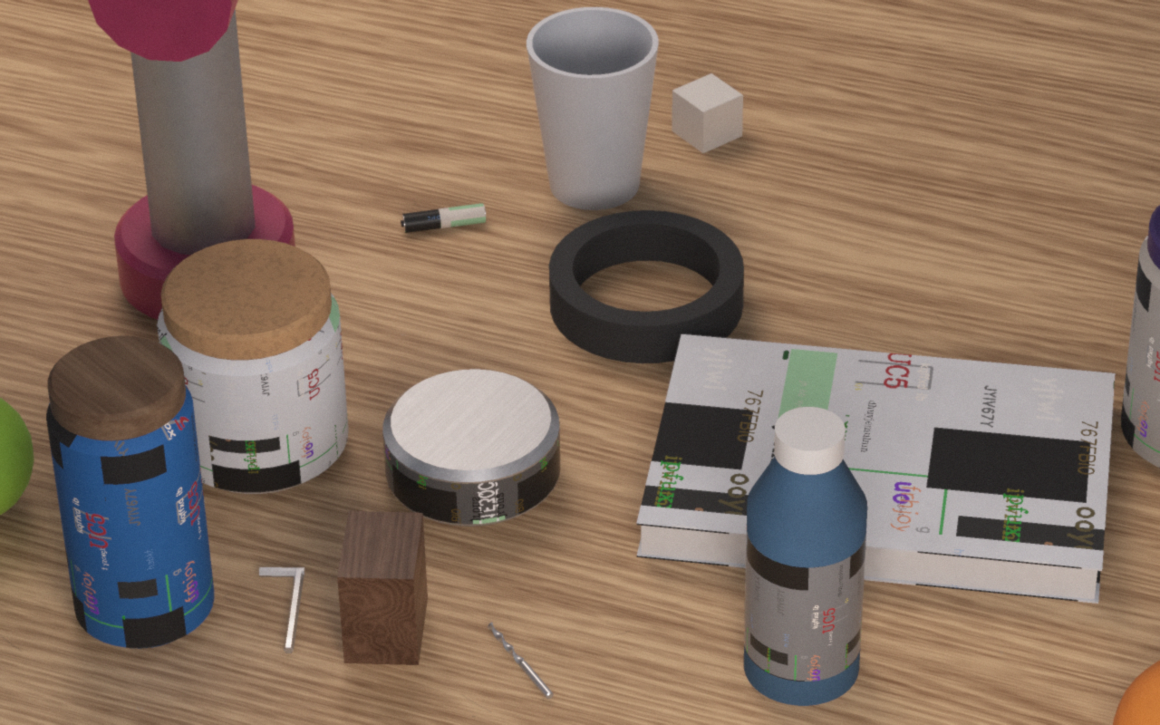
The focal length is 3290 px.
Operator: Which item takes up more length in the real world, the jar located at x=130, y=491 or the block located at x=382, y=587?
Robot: the jar
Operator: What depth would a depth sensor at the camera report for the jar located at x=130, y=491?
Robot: ~1.4 m
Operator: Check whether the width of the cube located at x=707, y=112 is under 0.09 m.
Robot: yes
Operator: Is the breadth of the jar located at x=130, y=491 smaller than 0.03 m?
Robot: no
